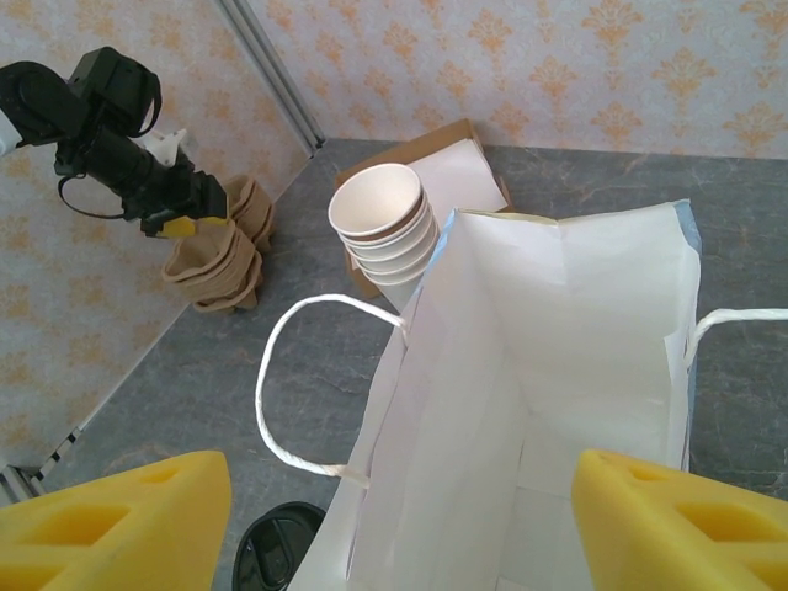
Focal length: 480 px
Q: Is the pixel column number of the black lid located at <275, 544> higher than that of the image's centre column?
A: no
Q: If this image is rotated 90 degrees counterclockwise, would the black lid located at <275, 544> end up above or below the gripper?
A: below
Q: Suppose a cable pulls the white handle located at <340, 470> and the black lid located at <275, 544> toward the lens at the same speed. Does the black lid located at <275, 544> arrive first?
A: no
